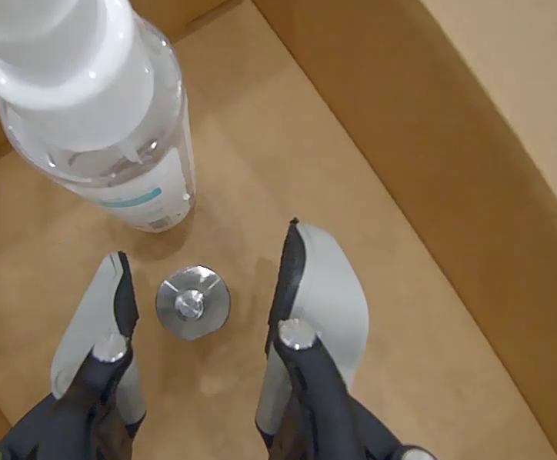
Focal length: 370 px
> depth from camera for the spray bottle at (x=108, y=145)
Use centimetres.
About 6.9 cm.
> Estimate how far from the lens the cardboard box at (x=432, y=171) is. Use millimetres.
About 154 mm.
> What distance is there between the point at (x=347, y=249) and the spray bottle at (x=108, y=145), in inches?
About 5.1 in.
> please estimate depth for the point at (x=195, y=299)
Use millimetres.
About 115 mm.
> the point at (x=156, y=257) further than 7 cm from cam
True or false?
True.
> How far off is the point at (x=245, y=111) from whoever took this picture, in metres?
About 0.176 m.
